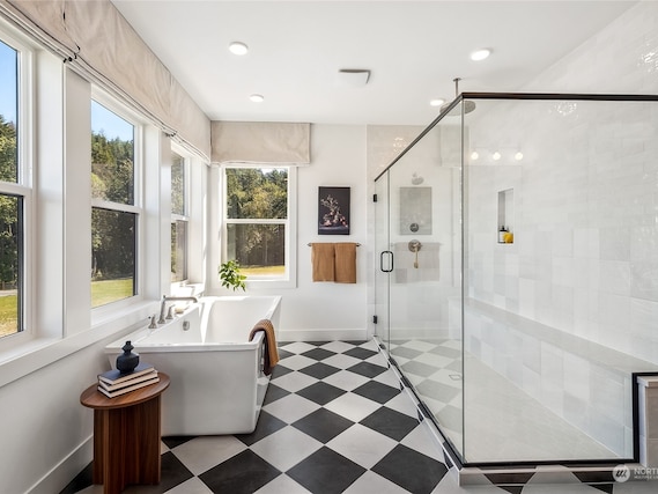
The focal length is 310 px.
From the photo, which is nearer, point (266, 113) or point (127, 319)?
point (127, 319)

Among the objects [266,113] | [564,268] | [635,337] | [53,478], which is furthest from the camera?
[266,113]

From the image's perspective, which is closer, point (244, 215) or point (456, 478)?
point (456, 478)

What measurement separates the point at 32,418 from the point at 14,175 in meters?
1.06

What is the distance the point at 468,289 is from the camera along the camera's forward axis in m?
1.89

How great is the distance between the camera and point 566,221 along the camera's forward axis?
2.11 m

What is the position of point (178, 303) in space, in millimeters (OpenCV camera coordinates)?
(-1314, 496, 2729)

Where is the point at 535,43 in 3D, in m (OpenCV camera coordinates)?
(1.37, -1.35, 2.08)

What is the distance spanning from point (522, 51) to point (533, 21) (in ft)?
1.07

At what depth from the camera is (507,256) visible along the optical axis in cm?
263

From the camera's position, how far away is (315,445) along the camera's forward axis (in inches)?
69.4

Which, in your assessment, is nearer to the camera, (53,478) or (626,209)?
(53,478)

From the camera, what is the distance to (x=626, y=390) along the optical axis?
5.25ft

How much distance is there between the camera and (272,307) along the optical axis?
282 centimetres

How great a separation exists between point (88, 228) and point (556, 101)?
2.66 metres

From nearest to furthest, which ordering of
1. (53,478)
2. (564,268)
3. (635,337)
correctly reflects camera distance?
(53,478), (635,337), (564,268)

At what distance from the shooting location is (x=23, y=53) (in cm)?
141

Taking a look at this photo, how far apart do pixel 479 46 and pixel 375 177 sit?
5.44 ft

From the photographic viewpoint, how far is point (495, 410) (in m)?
1.95

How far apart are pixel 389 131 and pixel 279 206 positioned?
1.54 m

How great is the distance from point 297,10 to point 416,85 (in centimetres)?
126

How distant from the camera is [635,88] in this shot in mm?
1758

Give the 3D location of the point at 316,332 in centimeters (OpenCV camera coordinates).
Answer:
(-15, 98, 359)
